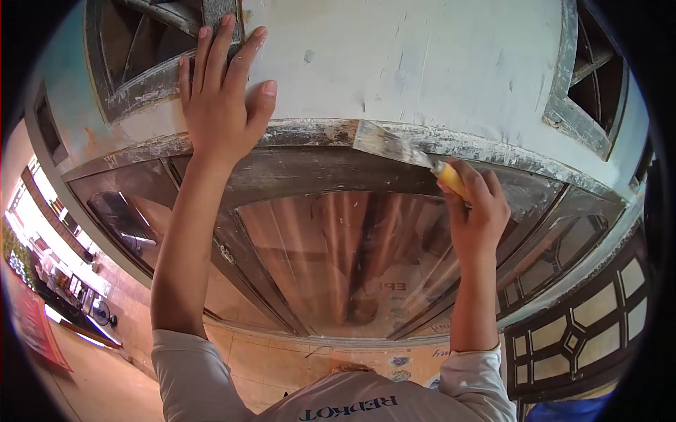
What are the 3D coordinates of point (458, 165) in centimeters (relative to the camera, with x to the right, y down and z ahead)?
(13.9, -5.4, 20.1)

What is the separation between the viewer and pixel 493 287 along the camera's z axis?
0.234m

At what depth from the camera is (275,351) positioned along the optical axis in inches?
65.94

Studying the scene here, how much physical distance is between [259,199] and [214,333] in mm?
2319

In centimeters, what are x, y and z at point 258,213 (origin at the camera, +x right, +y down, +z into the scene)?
(-24.2, -0.4, 70.5)

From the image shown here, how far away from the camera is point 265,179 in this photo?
0.304 metres

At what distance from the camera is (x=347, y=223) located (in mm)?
723

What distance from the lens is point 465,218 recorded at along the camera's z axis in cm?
21.5

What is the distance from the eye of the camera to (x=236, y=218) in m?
0.396

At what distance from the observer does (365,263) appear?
1.093 meters

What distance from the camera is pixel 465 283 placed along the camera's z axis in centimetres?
25.0

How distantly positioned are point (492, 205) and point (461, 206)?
4.1 cm

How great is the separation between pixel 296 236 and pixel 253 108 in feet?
2.142

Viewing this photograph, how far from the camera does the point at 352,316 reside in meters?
1.669

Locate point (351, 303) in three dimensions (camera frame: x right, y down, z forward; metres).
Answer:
(0.166, 0.683, 1.565)
